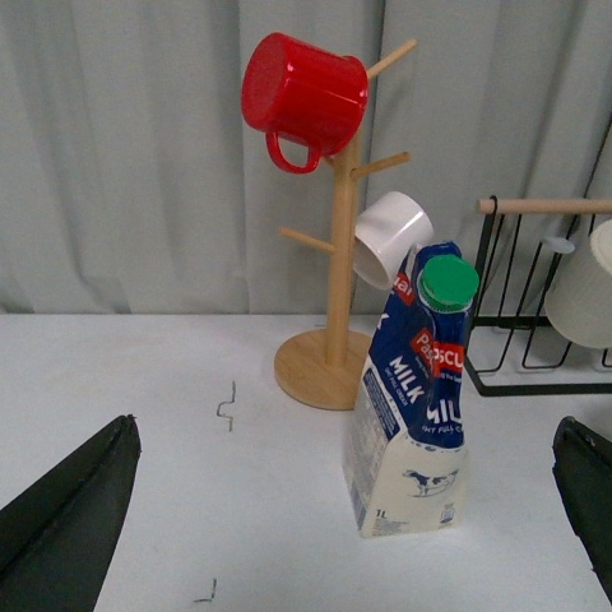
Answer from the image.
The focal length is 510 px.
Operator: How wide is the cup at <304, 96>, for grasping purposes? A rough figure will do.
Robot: It measures about 9 centimeters.
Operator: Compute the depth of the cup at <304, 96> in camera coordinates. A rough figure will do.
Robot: 34 centimeters from the camera.
